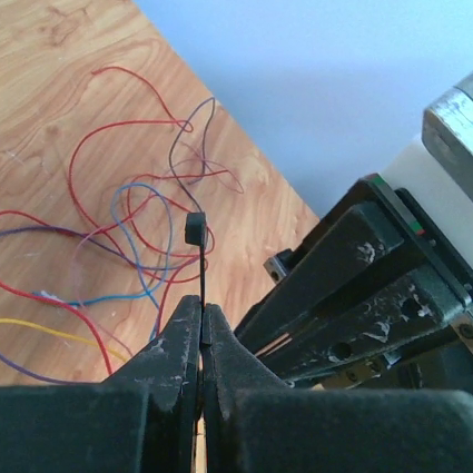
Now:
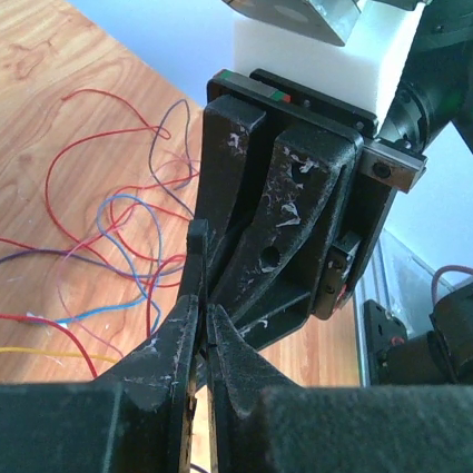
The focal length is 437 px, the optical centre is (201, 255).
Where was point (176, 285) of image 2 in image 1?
[180, 282]
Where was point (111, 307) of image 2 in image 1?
[119, 296]
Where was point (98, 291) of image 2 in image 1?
[108, 277]
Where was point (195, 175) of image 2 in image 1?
[208, 174]
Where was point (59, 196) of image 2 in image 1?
[81, 175]
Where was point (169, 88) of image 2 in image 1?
[193, 78]
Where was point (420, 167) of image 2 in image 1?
moved
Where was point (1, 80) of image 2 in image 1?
[36, 44]
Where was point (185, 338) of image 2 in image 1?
on the gripper
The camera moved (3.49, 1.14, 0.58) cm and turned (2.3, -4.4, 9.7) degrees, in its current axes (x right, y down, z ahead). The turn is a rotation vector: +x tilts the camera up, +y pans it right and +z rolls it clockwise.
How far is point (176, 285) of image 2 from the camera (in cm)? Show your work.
Same point in image 1: (180, 282)
Lens distortion: small
Without the rotation = (180, 282) rotated by (-2.3, 4.4, -9.7) degrees = (220, 300)
Parallax in x = 220 - 176 = 44 px
Pixels from centre = 220 - 201 = 19 px
Depth = (focal length × move right - pixels from centre × move ahead) / parallax = (437 × 3.49 - 19 × 0.58) / 44 = (1525.13 - 11.02) / 44 = 1514.11 / 44 = 34.4 cm
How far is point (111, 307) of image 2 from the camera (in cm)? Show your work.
Same point in image 1: (119, 296)
Lens distortion: small
Without the rotation = (119, 296) rotated by (-2.3, 4.4, -9.7) degrees = (162, 324)
Parallax in x = 162 - 111 = 51 px
Pixels from centre = 162 - 201 = -39 px
Depth = (focal length × move right - pixels from centre × move ahead) / parallax = (437 × 3.49 - (-39) × 0.58) / 51 = (1525.13 - (-22.62)) / 51 = 1547.75 / 51 = 30.3 cm
